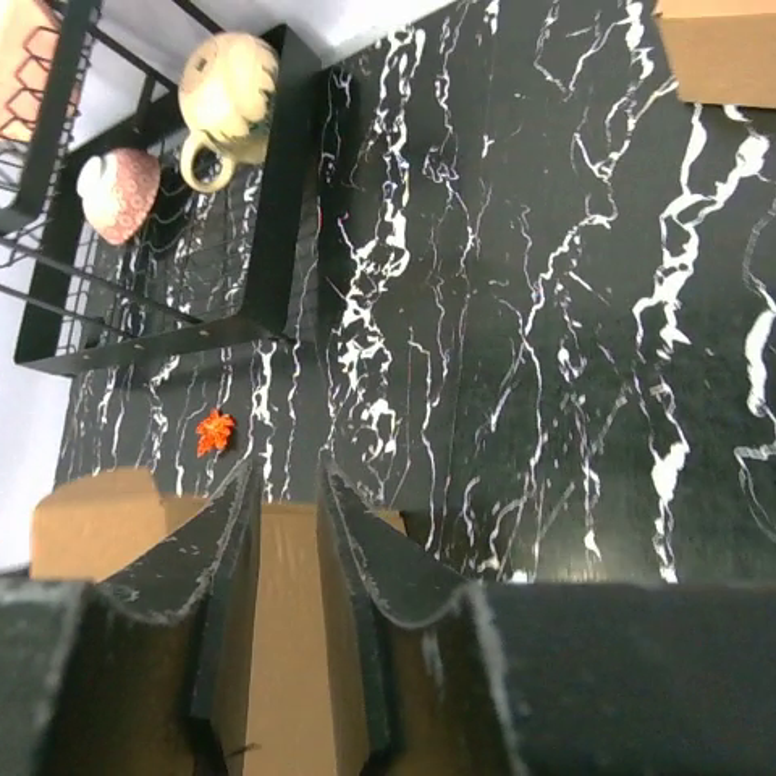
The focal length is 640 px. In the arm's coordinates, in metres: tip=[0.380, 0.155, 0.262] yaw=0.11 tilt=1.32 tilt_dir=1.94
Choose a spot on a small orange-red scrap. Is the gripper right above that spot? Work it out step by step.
Small orange-red scrap: at (217, 427)
Going straight down, the gripper lands at: (650, 547)
Error right in the picture ≈ -0.340 m
Error up in the picture ≈ 0.133 m
Picture right, in the arm's axes = (cos(yaw), sin(yaw)) = (cos(0.11), sin(0.11)) = (0.994, 0.110)
Picture up, in the arm's axes = (-sin(yaw), cos(yaw)) = (-0.110, 0.994)
Move = error right · picture right + error up · picture up = -0.340 · (0.994, 0.110) + 0.133 · (-0.110, 0.994) = (-0.353, 0.095) m
New position = tip + move = (0.380, 0.155) + (-0.353, 0.095) = (0.027, 0.250) m
Length of the move = √((-0.353)² + 0.095²) = 0.366 m
Lined up (within 0.02 m)? 0.366 ≥ 0.02, so no
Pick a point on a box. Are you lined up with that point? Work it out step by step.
Box: at (734, 52)
Going straight down, the gripper lands at: (650, 547)
Error right in the picture ≈ 0.090 m
Error up in the picture ≈ 0.211 m
Picture right, in the arm's axes = (cos(yaw), sin(yaw)) = (cos(0.11), sin(0.11)) = (0.994, 0.110)
Picture up, in the arm's axes = (-sin(yaw), cos(yaw)) = (-0.110, 0.994)
Move = error right · picture right + error up · picture up = 0.090 · (0.994, 0.110) + 0.211 · (-0.110, 0.994) = (0.066, 0.220) m
New position = tip + move = (0.380, 0.155) + (0.066, 0.220) = (0.446, 0.375) m
Length of the move = √(0.066² + 0.220²) = 0.230 m
Lined up (within 0.02 m)? 0.230 ≥ 0.02, so no
